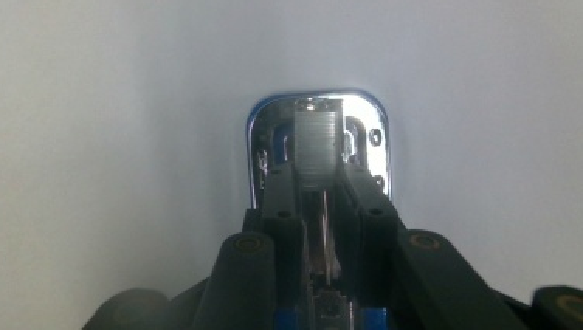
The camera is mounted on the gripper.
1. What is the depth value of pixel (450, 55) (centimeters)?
~13.9 centimeters.
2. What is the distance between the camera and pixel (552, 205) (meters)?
~0.140 meters.
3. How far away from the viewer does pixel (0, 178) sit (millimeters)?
~151 millimeters.
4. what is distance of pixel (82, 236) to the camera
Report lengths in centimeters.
~15.0 centimeters.
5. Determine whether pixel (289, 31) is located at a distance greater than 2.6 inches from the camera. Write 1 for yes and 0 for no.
1
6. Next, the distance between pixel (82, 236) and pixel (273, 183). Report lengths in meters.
~0.112 meters.
